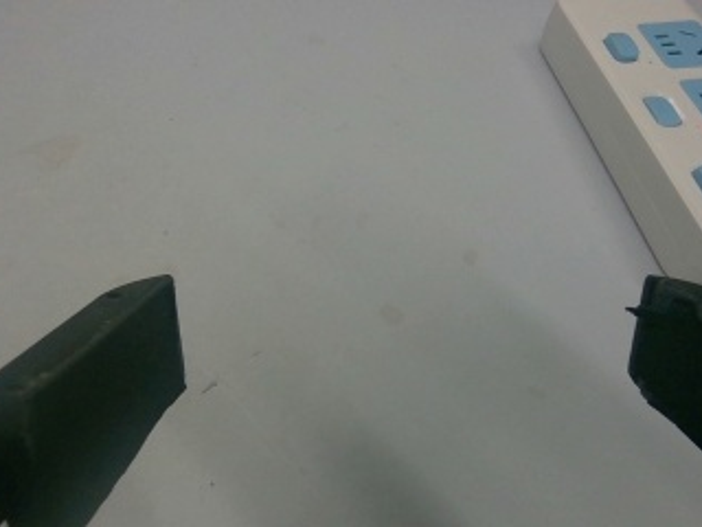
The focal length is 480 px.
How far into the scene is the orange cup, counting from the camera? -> not in frame
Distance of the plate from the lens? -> not in this picture
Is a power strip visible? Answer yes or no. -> yes
